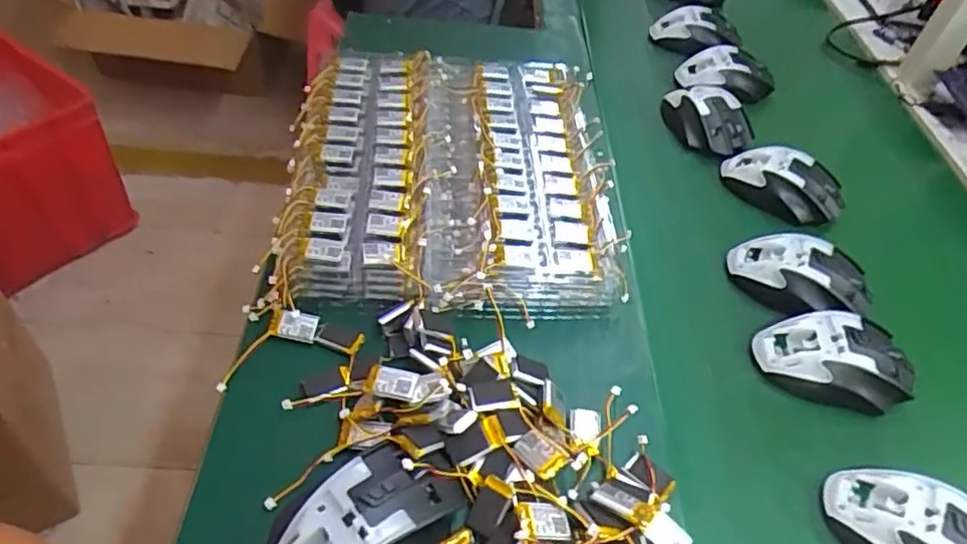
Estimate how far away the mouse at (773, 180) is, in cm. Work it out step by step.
Edge pixels: (722, 160), (837, 217)
Real span ≈ 12.5 cm
Span in the image = sqrt((837 - 722)^2 + (217 - 160)^2) = 128 px
Focal length ≈ 640 px
Depth = focal length * real span / span in the image = 640 * 12.5 / 128 = 62.5 cm
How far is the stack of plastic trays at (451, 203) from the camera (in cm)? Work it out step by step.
Edge pixels: (274, 239), (629, 237)
Real span ≈ 31.7 cm
Span in the image = sqrt((629 - 274)^2 + (239 - 237)^2) = 355 px
Depth = focal length * real span / span in the image = 640 * 31.7 / 355 = 57.1 cm
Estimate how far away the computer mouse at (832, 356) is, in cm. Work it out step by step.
Edge pixels: (750, 341), (915, 378)
Real span ≈ 12.8 cm
Span in the image = sqrt((915 - 750)^2 + (378 - 341)^2) = 169 px
Depth = focal length * real span / span in the image = 640 * 12.8 / 169 = 48.5 cm
